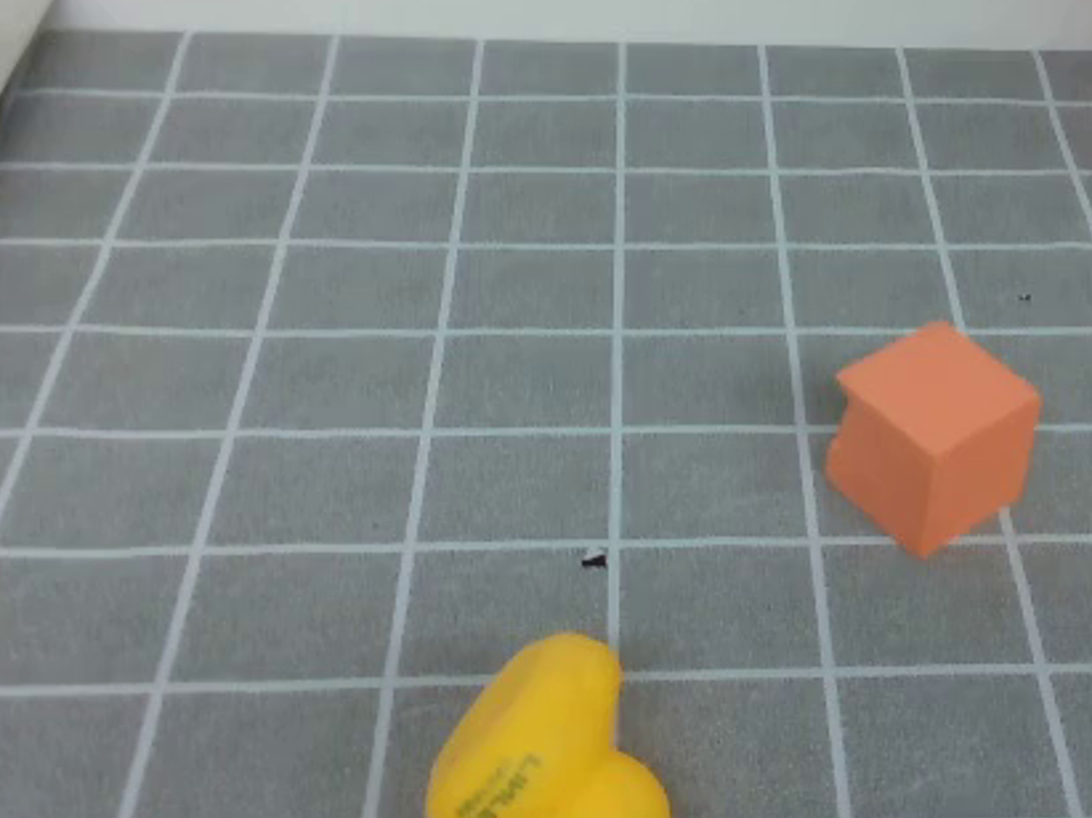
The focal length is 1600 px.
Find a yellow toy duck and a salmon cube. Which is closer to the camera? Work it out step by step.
Yellow toy duck: at (551, 782), depth ≈ 30.0 cm
Salmon cube: at (933, 434), depth ≈ 37.5 cm
Comparison: 30.0 < 37.5
Answer: yellow toy duck
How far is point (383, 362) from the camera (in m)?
0.442
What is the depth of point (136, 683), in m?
0.357
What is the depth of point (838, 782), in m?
0.357
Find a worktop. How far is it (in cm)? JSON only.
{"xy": [328, 351], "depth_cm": 44.3}
